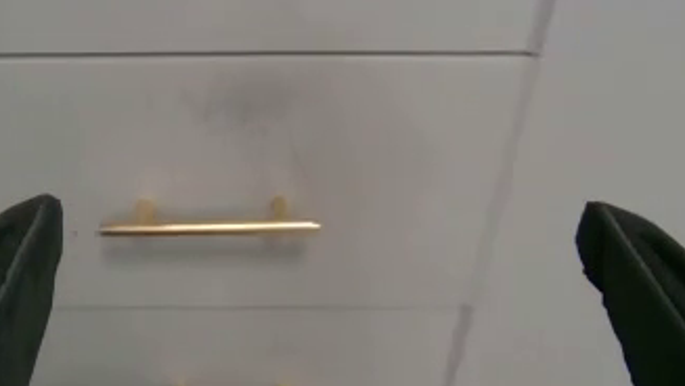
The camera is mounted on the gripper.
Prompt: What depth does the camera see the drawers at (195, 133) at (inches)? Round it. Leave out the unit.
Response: 18

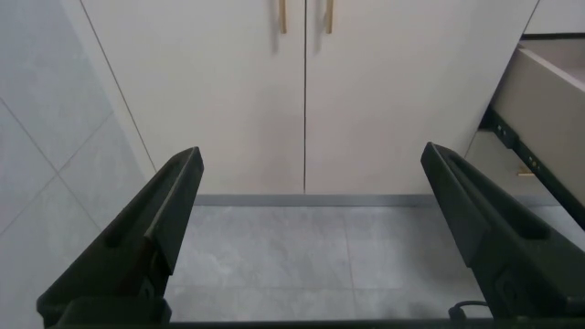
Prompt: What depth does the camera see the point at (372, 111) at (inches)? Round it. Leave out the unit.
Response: 27

